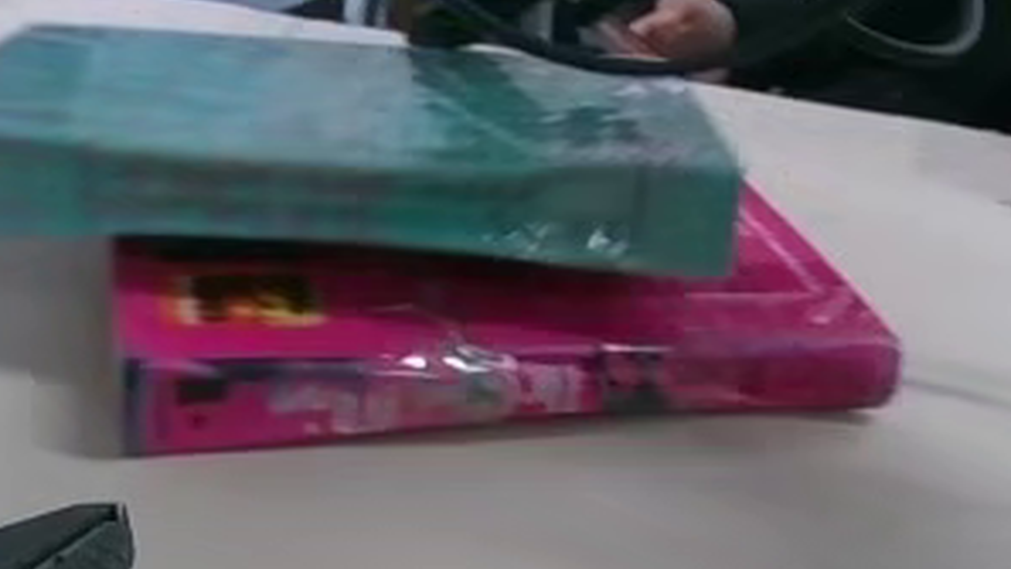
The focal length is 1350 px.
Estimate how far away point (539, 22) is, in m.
0.464
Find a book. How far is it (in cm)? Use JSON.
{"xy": [250, 345], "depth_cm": 35.6}
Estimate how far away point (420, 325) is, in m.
0.376
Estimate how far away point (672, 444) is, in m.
0.384
